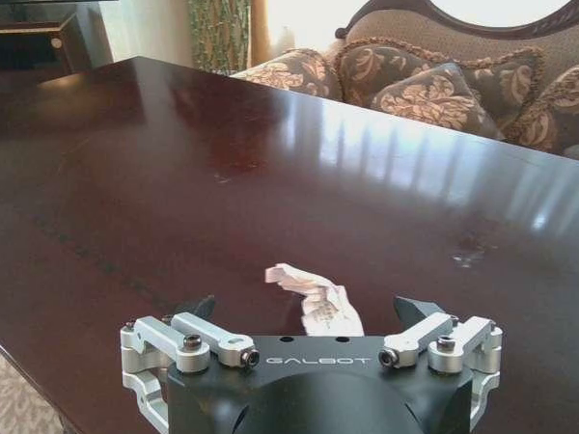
### From where the camera stands, is the spot at (295, 103) or the spot at (452, 92) closer?
the spot at (295, 103)

### Depth ordering question: the spot at (433, 171) in front of the spot at (172, 297) relative to the camera?
no

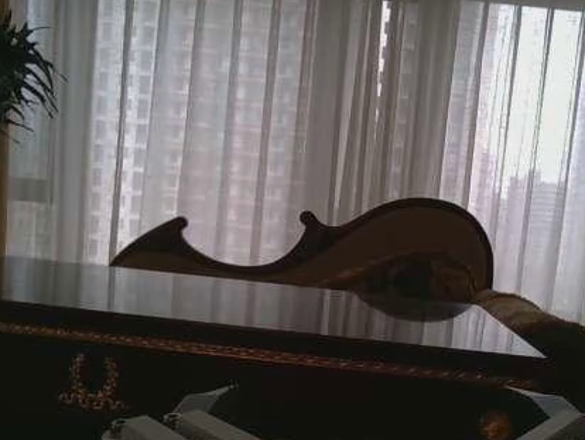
### Depth ordering question: the spot at (492, 205) in front of the spot at (424, 276) relative to the camera?
no

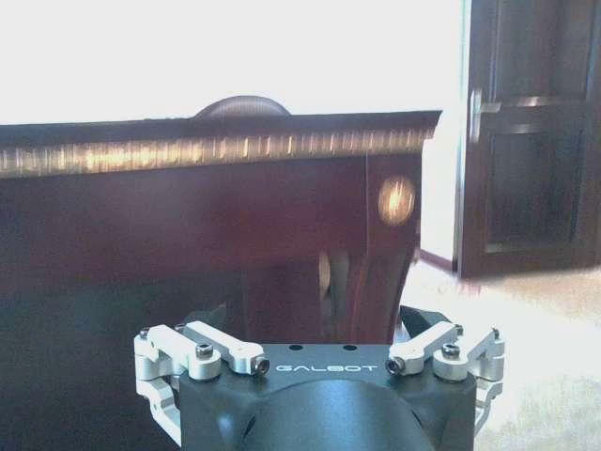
### Depth ordering question: the spot at (551, 23) in front of the spot at (535, 244) relative to the camera?
yes

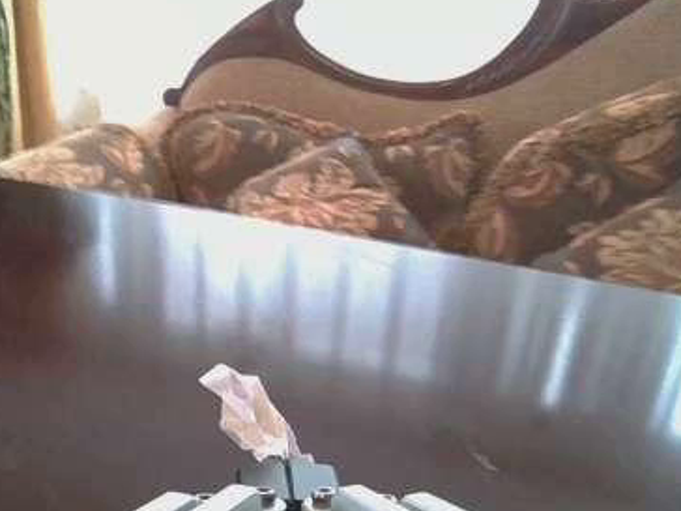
### Depth ordering question: the spot at (81, 72) in front of the spot at (492, 306) relative to the camera?
no

